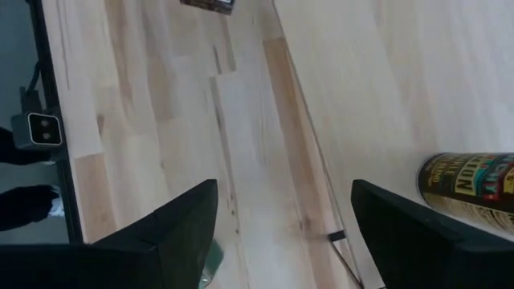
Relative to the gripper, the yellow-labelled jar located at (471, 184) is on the right.
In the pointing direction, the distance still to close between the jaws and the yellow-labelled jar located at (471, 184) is 0.039 m.
